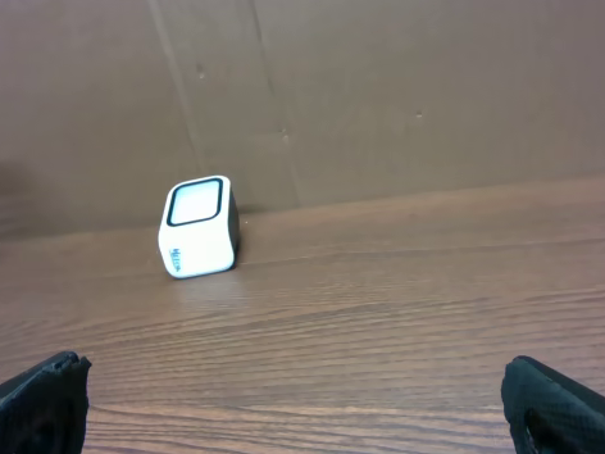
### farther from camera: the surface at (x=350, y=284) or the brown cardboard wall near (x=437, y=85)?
The brown cardboard wall near (x=437, y=85) is deeper.

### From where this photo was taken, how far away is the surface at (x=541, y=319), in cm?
Looks like 34.1 cm.

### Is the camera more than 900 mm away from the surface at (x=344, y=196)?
No

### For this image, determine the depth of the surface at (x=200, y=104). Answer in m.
0.612 m, roughly.

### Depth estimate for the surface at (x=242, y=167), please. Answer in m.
The depth is 0.647 m.

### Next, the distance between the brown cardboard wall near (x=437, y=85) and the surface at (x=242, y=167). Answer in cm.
30.4 cm or so.

